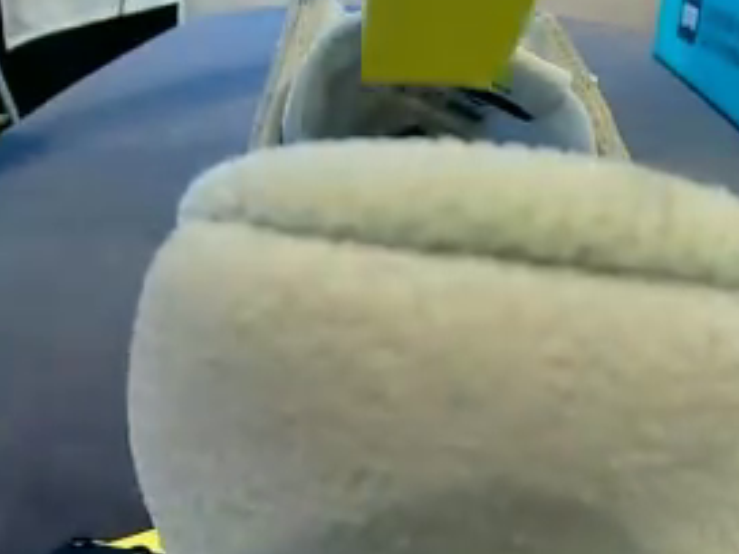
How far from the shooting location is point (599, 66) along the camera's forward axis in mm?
523

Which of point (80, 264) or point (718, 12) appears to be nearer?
point (80, 264)

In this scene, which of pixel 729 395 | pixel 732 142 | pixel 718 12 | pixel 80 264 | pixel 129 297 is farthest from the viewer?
pixel 718 12

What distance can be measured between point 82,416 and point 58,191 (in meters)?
0.202

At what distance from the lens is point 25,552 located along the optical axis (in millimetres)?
130

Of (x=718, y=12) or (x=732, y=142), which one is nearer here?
(x=732, y=142)

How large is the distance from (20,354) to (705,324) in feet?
0.764

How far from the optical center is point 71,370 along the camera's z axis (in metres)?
0.191

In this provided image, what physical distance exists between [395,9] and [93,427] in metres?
0.162

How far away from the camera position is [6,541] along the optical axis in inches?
5.20

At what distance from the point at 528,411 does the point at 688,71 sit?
58.4 centimetres

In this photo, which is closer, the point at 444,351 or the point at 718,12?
the point at 444,351

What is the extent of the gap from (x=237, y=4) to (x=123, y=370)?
1.859m

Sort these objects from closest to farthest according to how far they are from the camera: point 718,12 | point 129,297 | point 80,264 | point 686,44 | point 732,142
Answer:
point 129,297 → point 80,264 → point 732,142 → point 718,12 → point 686,44

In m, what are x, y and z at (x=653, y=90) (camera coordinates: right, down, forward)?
(0.257, -0.176, 0.462)

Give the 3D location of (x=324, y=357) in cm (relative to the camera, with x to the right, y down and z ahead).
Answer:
(-0.4, 0.7, 4.7)

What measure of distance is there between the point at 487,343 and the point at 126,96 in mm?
521

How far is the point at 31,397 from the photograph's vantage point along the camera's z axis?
0.180 meters

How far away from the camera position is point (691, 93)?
1.537 ft

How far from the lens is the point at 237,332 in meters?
0.049

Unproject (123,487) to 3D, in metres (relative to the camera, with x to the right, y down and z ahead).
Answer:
(-0.074, 0.061, 0.151)

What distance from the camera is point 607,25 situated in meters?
0.737

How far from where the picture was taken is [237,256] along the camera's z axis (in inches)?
1.97
